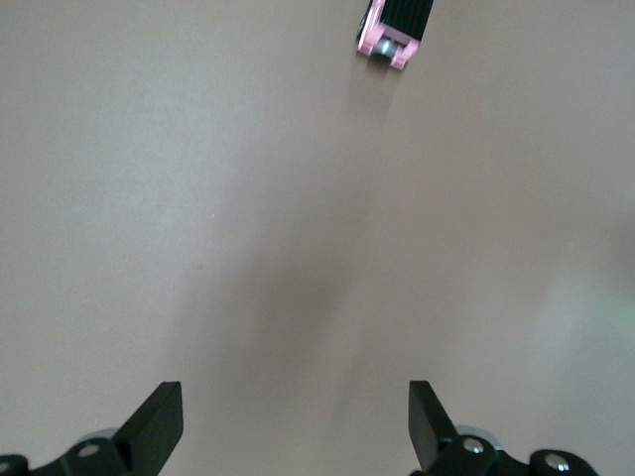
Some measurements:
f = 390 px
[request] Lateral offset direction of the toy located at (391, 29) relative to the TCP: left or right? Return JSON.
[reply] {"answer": "right"}
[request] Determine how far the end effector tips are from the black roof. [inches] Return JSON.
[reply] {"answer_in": 12.7}
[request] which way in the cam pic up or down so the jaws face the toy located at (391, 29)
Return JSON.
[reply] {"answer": "up"}
